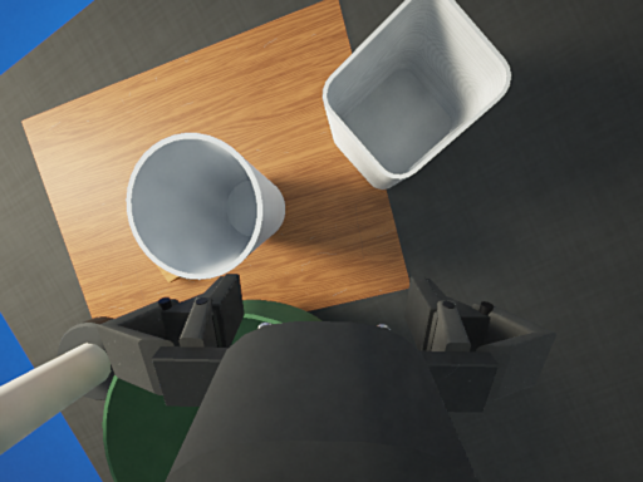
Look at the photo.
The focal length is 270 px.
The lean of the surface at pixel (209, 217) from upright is 8°.
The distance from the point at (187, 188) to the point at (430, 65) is 21.2 centimetres.
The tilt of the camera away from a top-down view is 9°.
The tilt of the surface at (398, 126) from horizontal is 0°.
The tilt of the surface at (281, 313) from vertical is 7°.
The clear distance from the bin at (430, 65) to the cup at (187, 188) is 5.9 centimetres.
